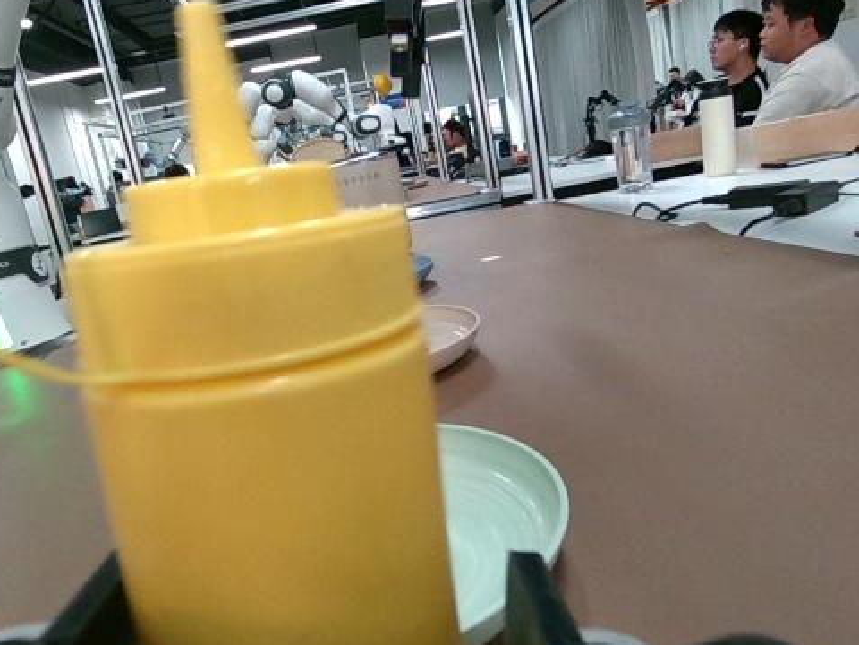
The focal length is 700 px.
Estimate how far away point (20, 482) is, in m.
0.495
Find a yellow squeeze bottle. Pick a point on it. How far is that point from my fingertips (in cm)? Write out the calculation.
Where the fingertips would meet: at (332, 574), depth ≈ 16.4 cm
Yellow squeeze bottle: at (269, 443), depth ≈ 10.0 cm
Forward = object depth - fingertip depth = 10.0 - 16.4 = -6.4 cm
Right of the fingertips ≈ -0.5 cm
Down from the fingertips ≈ -4.2 cm
Straight-line distance = sqrt(forward^2 + right^2 + down^2) = sqrt((-6.4)^2 + (-0.5)^2 + (-4.2)^2) = 7.7 cm
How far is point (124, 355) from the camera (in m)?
0.102
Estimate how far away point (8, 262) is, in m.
0.985
